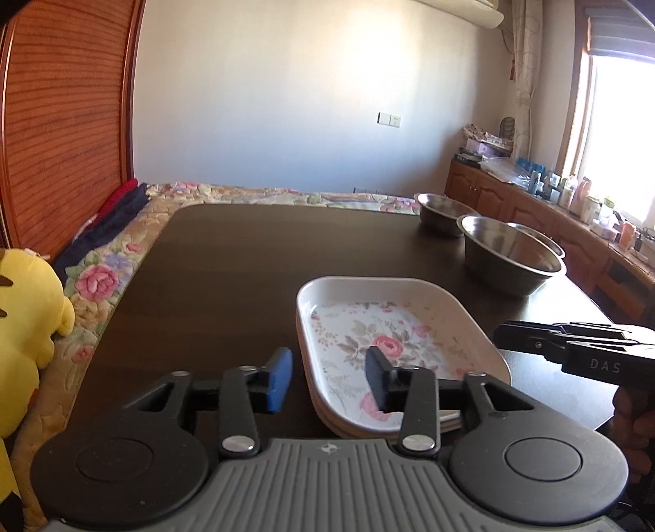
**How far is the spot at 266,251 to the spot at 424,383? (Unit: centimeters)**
~29.1 cm

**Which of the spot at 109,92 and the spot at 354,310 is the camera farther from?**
the spot at 109,92

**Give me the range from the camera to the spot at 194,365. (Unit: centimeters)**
~20.0 cm

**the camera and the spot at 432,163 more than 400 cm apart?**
no

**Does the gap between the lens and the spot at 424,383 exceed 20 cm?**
no

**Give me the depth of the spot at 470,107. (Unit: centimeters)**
~184.9 cm

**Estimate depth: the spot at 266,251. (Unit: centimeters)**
~35.0 cm

